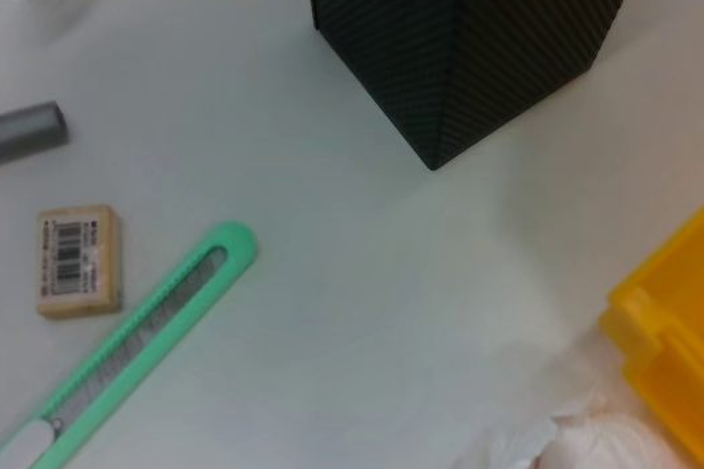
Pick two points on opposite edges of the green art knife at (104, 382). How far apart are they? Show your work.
Physical span ≈ 1.5 cm
Endpoints: (84, 363), (122, 400)
Span in the image = sqrt((122 - 84)^2 + (400 - 363)^2) = 53 px
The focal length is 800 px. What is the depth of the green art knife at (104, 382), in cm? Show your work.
Depth = focal length * physical span / span in the image = 800 * 1.5 / 53 = 22.6 cm
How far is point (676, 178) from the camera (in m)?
0.266
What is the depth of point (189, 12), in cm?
28.5
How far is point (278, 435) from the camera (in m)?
0.233
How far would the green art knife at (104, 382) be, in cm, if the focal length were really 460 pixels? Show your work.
Depth = focal length * physical span / span in the image = 460 * 1.5 / 53 = 13.0 cm
